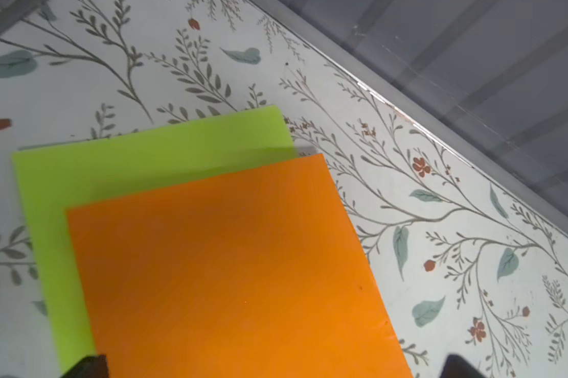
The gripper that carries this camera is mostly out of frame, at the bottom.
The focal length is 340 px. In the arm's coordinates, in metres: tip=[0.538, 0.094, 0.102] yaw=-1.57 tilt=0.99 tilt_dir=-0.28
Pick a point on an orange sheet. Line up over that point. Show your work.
Orange sheet: pixel (247, 324)
Spot straight below the gripper: (203, 368)
Gap right in the picture ≈ 0.021 m
Gap up in the picture ≈ 0.019 m
Picture right, in the arm's axes = (cos(yaw), sin(yaw)) = (cos(-1.57), sin(-1.57)) = (0.001, -1.000)
Picture up, in the arm's axes = (-sin(yaw), cos(yaw)) = (1.000, 0.001)
Move = gap right × picture right + gap up × picture up = 0.021 × (0.001, -1.000) + 0.019 × (1.000, 0.001) = (0.019, -0.021) m
Goal = tip + move = (0.538, 0.094) + (0.019, -0.021) = (0.557, 0.073) m
Length of the move = √(0.019² + (-0.021)²) = 0.028 m
Lined up before moving (within 0.02 m)? 0.028 ≥ 0.02, so no
